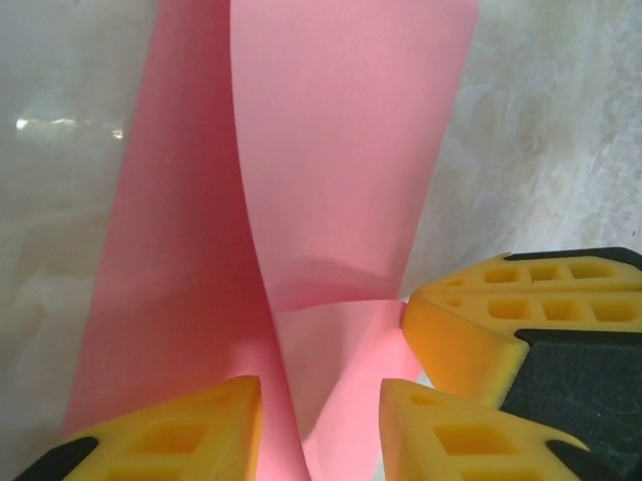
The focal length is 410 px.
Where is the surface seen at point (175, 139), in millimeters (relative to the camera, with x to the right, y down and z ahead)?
(-27, -19, 77)

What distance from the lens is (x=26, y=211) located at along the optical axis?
6.3cm

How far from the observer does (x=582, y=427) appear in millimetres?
88

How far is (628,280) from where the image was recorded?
4.10 inches

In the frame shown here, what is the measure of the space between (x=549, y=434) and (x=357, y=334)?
7.1cm

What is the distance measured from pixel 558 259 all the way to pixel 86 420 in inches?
5.12

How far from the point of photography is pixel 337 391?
0.435 feet

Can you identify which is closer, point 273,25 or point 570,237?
point 273,25

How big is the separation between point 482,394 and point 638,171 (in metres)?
0.38

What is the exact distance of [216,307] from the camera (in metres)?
0.09

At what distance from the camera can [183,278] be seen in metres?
0.09

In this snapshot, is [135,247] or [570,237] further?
[570,237]

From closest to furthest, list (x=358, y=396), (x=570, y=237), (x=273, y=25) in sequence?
(x=273, y=25)
(x=358, y=396)
(x=570, y=237)

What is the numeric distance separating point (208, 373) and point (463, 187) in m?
0.11

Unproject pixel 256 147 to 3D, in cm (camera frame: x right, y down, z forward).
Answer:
(-1.4, -2.0, 8.9)

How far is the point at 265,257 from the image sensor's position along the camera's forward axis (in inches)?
3.88

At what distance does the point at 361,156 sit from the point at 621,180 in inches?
12.73

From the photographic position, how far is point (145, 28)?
68mm

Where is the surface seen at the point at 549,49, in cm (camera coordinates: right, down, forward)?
(9.8, -8.2, 17.8)

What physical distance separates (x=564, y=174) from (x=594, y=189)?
7.1 centimetres

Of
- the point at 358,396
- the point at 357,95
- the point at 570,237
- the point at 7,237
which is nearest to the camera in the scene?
the point at 7,237

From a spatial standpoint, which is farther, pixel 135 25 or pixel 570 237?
pixel 570 237

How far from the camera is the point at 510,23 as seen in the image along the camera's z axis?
14.9cm
